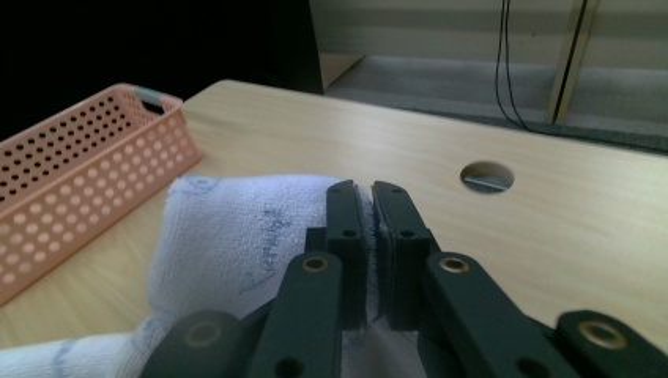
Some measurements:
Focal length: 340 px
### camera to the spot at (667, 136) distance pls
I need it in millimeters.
I'd say 1162 millimeters.

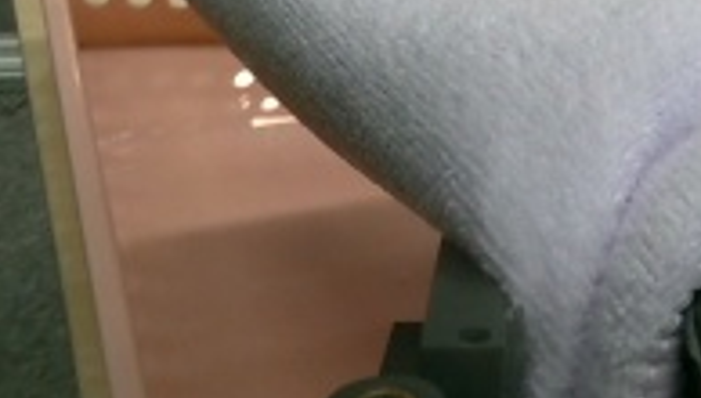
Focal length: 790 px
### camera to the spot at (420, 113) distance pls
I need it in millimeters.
I'd say 94 millimeters.

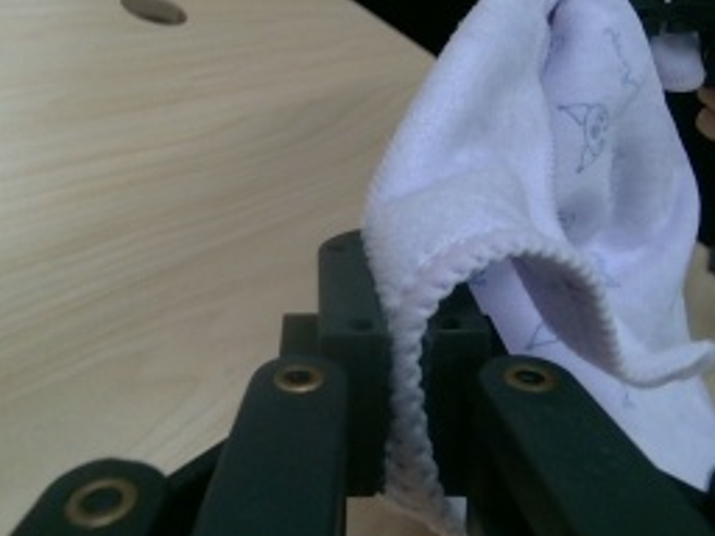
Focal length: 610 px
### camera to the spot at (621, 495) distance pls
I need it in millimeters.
I'd say 56 millimeters.

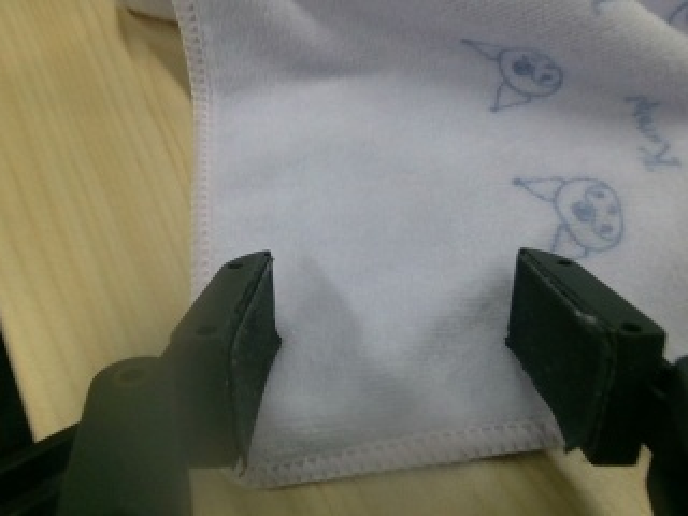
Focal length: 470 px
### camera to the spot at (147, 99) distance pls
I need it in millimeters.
I'd say 156 millimeters.

